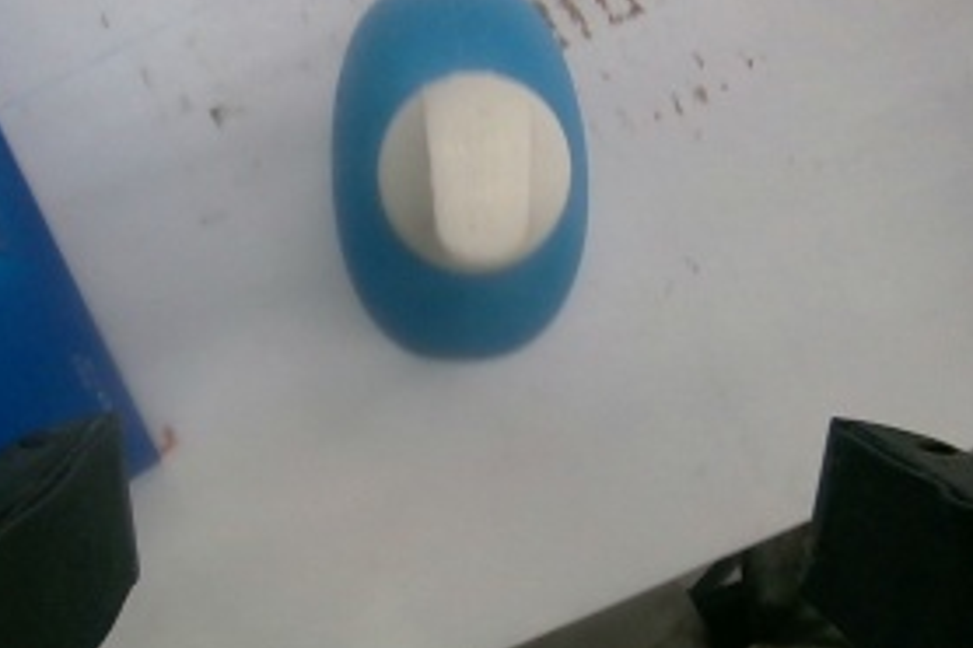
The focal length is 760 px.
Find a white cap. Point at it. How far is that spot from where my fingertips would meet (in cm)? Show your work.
Where the fingertips would meet: at (453, 443), depth ≈ 11.4 cm
White cap: at (474, 155), depth ≈ 12.0 cm
Forward = object depth - fingertip depth = 12.0 - 11.4 = 0.6 cm
Right of the fingertips ≈ 0.4 cm
Down from the fingertips ≈ -4.5 cm
Straight-line distance = sqrt(forward^2 + right^2 + down^2) = sqrt(0.6^2 + 0.4^2 + (-4.5)^2) = 4.6 cm
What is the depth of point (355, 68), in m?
0.155
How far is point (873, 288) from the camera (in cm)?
31.5
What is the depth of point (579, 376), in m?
0.321
